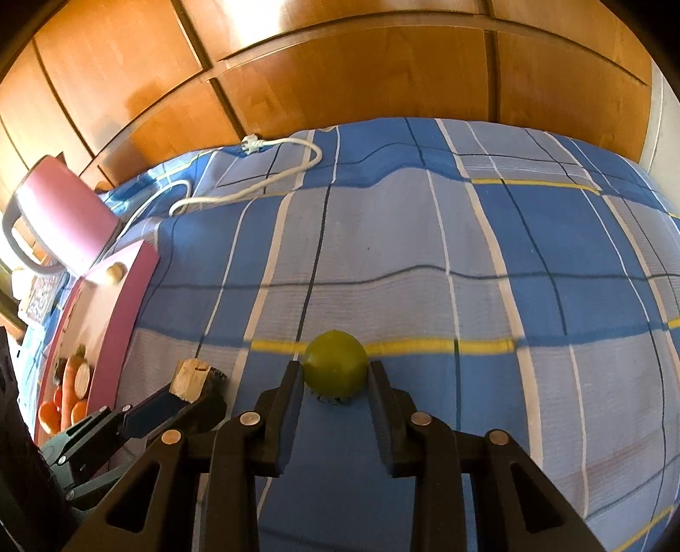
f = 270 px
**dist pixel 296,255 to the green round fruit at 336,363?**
10.7 centimetres

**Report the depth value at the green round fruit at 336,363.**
11.3 centimetres

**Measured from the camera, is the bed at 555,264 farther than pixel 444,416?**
yes

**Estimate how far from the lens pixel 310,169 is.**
27.7 centimetres

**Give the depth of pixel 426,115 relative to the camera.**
31.4 centimetres

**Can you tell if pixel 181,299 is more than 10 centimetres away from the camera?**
yes

